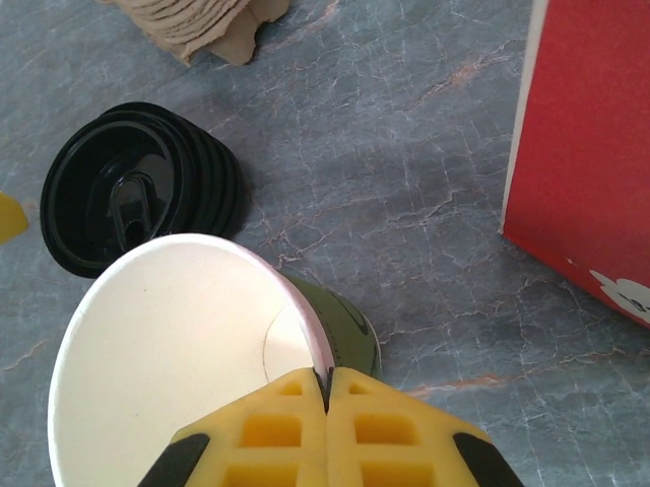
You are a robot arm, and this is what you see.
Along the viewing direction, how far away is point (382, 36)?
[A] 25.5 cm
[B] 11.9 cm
[A] 25.5 cm
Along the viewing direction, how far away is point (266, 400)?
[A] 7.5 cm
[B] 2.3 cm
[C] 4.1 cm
[A] 7.5 cm
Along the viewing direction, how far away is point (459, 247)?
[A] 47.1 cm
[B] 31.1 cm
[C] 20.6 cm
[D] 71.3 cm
[C] 20.6 cm
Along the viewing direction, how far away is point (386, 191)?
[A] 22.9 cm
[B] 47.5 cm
[A] 22.9 cm
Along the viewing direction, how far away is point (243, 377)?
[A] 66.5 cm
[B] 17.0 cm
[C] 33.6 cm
[B] 17.0 cm
